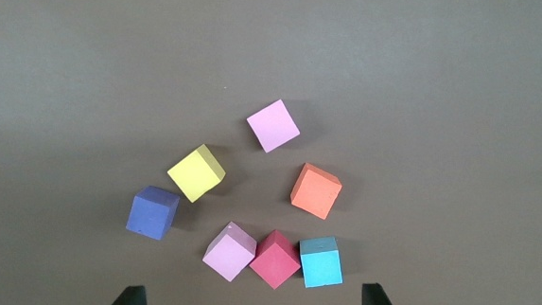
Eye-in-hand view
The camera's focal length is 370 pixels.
Query: If this image had been mistakenly mirrored left-to-right, on which side of the yellow block at (198, 172) would the small blue foam cube at (320, 256) appear, right or left?
Result: Left
Query: Which direction in the camera image, right or left, would you advise sending the gripper so it ends up farther from the yellow block at (198, 172)?
Result: Right
Query: If the gripper pushed the orange block at (316, 189) sideways away from itself, which way would the orange block at (316, 189) slide, right or left, from the camera's view?
Result: Right
Query: To close the horizontal gap between the small blue foam cube at (320, 256) and the gripper by moving only the gripper, should it be shifted right or left?
Result: Right
